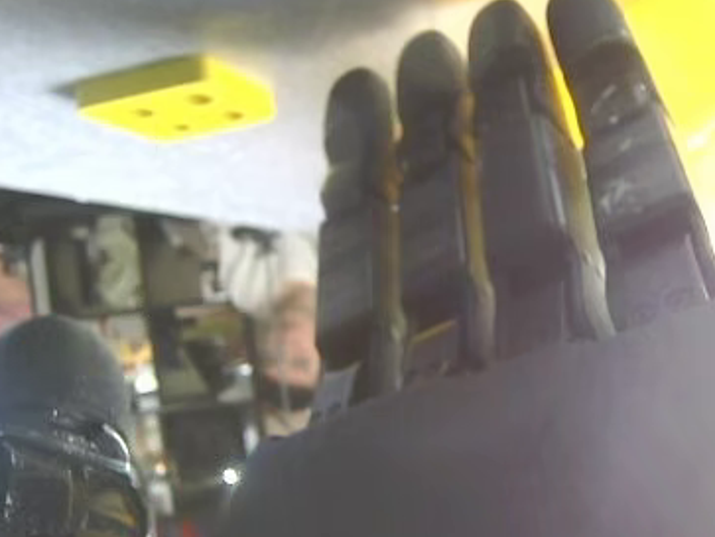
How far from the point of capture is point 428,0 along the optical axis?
152 millimetres

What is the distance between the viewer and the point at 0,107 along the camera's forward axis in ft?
0.572

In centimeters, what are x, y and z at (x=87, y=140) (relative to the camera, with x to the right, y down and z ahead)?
(-8.1, -3.9, 20.6)

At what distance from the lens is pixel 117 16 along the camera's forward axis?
14.1 centimetres

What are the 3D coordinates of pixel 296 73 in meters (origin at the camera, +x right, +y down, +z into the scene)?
(-0.016, -0.053, 0.181)

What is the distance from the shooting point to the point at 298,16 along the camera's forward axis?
5.93 inches

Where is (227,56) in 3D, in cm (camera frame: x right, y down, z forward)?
(-3.2, -5.3, 16.5)

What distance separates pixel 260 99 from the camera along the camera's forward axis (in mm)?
185

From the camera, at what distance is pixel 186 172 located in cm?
25.5

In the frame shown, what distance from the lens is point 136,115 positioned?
177mm

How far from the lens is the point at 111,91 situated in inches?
6.55

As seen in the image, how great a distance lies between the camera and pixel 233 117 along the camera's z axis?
0.189 meters
